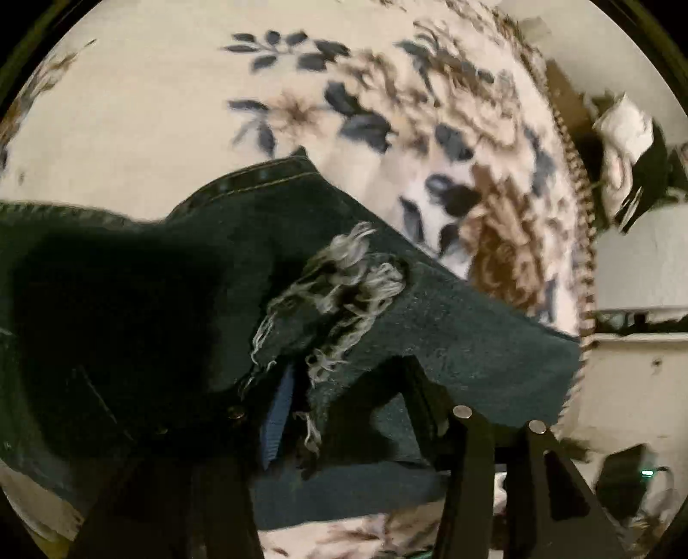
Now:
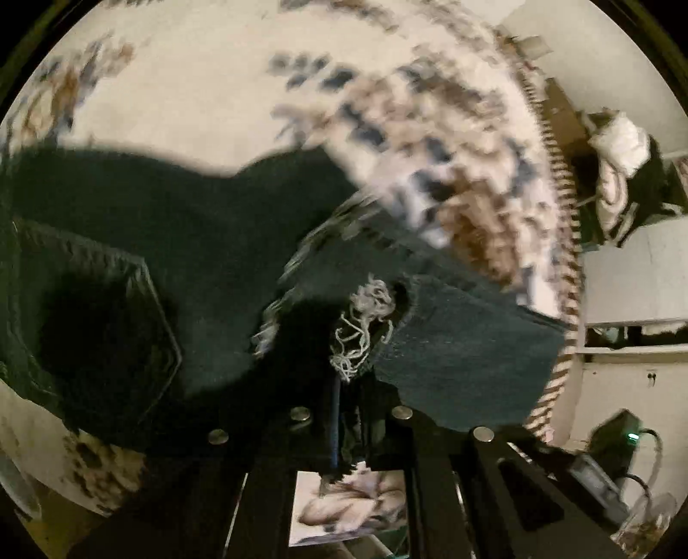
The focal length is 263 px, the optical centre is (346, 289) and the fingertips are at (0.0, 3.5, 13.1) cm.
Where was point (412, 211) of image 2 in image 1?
[430, 230]
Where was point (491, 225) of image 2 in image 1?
[517, 235]
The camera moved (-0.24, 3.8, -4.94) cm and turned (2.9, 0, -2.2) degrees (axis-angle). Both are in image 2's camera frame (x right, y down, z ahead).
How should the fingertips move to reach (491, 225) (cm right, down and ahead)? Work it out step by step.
In image 1: (517, 235)
Lens distortion: too large to triangulate
Depth by eye: about 24.9 cm
Right of the camera: about 15.9 cm
Down from the camera: about -7.1 cm
Offset = (right, down, depth) - fingertips = (15.9, -7.1, 24.9) - (0.0, 3.5, 13.1) = (15.9, -10.6, 11.8) cm
If I closed now, would that point be between the fingertips? no
